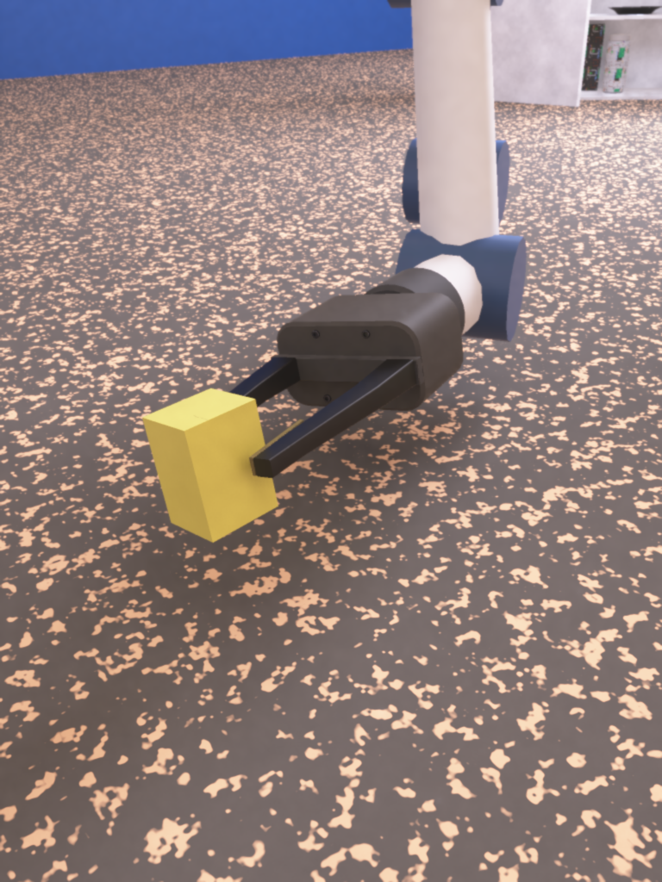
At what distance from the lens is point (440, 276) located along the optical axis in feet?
1.79

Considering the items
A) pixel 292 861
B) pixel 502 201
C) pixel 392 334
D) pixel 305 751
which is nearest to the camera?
pixel 292 861

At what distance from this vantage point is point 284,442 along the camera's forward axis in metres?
0.38

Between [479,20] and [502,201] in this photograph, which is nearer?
[479,20]

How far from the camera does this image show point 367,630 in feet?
1.33

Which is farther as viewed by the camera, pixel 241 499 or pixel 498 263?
pixel 498 263

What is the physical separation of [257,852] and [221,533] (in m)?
0.13

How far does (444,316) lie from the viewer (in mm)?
484

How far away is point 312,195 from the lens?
1.28m

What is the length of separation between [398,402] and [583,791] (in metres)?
0.23

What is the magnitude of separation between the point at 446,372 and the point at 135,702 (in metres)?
0.25

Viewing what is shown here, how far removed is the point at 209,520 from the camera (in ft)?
1.21

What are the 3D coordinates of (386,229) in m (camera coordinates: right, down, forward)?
(0.074, -0.281, 1.087)

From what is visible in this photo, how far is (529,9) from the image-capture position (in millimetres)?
2123

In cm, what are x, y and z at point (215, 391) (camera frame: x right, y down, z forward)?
(-5.5, -2.4, 39.3)

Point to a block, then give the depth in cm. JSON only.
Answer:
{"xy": [209, 462], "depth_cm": 36.3}

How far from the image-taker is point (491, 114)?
60.7cm

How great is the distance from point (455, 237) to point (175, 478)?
319 mm
